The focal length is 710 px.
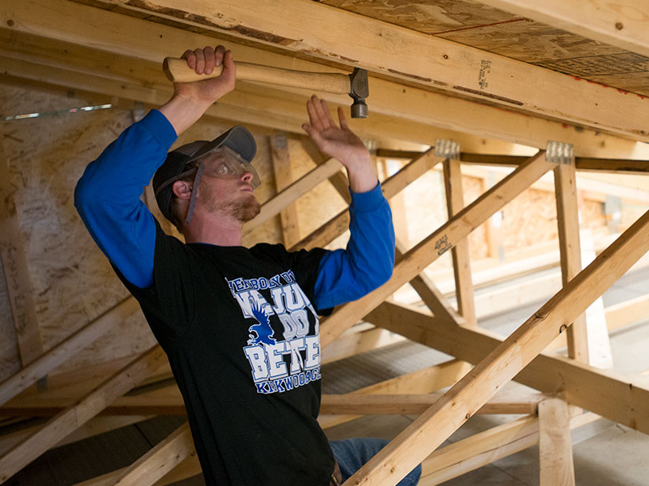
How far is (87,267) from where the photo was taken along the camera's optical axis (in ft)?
14.3

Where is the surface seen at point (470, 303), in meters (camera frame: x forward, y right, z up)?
(3.72, 0.77, -0.32)

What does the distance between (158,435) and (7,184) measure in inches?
64.6

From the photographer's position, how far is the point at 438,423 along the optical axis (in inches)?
70.3

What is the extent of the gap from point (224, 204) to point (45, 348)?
2.77 metres

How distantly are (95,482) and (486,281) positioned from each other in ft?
12.5

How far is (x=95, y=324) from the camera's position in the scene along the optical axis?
320 cm

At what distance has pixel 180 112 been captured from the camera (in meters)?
1.66

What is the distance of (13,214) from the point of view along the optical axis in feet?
13.3

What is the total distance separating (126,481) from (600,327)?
263cm

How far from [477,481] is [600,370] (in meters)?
0.74

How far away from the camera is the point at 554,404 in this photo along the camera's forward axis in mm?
2886

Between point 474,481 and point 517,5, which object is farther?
point 474,481

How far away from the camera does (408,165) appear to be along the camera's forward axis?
3624 mm

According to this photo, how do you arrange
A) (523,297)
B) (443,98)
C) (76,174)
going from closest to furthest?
(443,98)
(76,174)
(523,297)

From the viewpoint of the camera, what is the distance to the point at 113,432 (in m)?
3.98

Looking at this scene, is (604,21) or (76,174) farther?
(76,174)

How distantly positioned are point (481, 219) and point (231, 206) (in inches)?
50.2

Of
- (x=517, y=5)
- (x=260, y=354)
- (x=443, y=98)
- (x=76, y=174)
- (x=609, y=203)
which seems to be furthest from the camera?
(x=609, y=203)

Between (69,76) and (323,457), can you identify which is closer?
(323,457)

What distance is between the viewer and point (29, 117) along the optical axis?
4087 mm

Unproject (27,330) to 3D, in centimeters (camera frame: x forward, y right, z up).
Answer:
(419, -174, -51)

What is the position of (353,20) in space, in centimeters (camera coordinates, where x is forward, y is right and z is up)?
(170, 7, 54)
